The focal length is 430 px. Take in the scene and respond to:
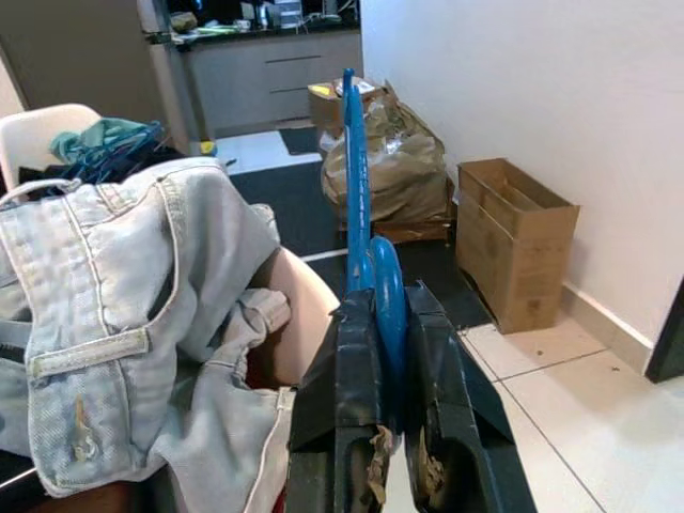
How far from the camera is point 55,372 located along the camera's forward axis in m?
0.186

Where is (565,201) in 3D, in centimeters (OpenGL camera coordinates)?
(58.7, 13.0, -112.5)

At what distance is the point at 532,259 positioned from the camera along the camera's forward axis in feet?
3.670

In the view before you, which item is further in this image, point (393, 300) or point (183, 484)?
point (183, 484)

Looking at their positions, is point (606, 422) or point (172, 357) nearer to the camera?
point (172, 357)

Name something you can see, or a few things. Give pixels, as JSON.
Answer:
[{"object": "hanger", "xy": [359, 182]}]

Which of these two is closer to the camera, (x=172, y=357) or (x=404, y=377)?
(x=404, y=377)

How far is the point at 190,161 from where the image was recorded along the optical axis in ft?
0.855

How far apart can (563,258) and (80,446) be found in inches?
46.07

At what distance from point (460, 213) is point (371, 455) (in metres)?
1.442

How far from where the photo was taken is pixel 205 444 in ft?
0.692

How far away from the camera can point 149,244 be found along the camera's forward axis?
21.7 cm

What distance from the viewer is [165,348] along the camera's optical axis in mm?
209

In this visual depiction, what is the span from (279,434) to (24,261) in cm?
16.1

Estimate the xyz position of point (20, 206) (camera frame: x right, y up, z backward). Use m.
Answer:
(-0.183, 0.025, -0.247)

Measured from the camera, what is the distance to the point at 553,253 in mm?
1116

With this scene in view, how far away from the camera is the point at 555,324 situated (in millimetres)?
1252

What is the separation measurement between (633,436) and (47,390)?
3.677 ft
